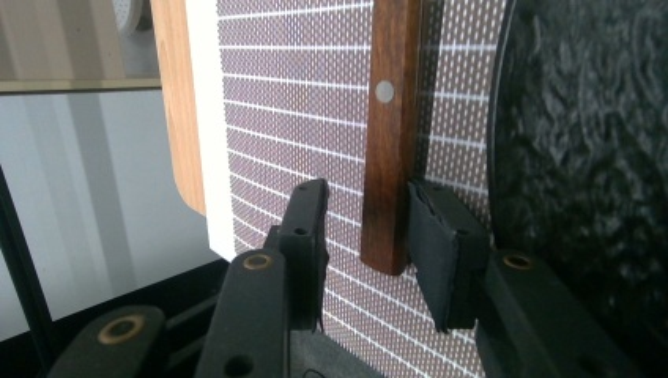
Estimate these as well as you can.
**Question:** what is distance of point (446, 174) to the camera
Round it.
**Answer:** Maybe 10 cm.

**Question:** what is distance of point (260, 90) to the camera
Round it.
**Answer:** Maybe 15 cm.

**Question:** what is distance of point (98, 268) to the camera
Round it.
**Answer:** Maybe 107 cm.

